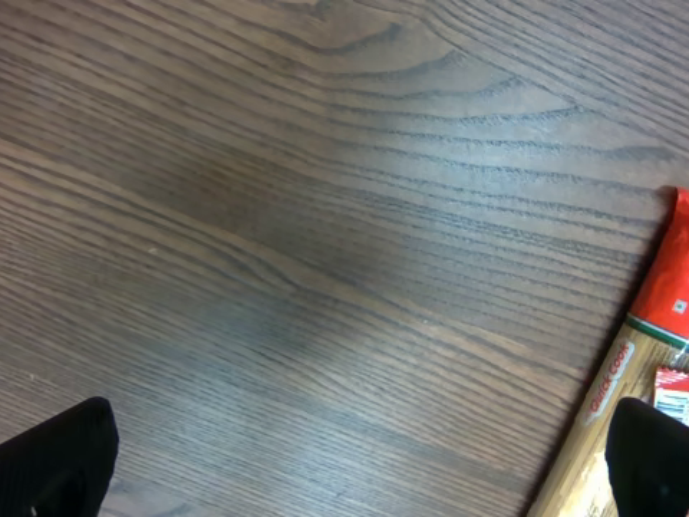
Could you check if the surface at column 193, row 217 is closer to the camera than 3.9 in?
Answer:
No
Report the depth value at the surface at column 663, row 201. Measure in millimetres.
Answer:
It's about 228 mm away.
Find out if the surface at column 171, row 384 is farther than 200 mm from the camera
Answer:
Yes
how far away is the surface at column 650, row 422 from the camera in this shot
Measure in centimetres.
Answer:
Close to 7.7 cm.
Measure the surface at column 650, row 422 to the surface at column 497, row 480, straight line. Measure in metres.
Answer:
I'd say 0.216 m.
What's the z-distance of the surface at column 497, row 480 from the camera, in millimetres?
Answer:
The depth is 264 mm.
